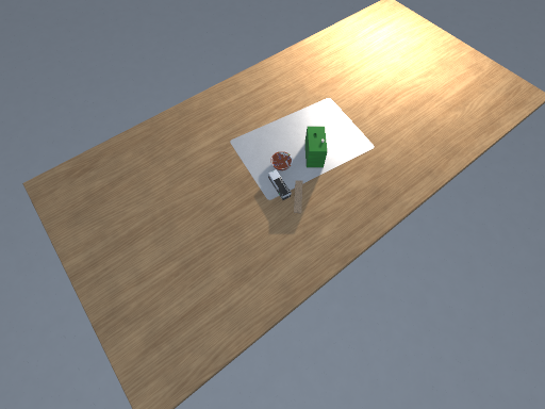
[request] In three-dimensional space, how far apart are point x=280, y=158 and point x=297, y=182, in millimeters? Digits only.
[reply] 98
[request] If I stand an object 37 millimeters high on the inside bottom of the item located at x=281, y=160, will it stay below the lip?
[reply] Nope.
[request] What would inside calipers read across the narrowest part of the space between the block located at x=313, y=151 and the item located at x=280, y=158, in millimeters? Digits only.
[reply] 42
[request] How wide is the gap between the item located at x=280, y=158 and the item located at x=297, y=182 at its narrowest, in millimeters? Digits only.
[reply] 40
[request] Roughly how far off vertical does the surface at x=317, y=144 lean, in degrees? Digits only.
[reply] 88
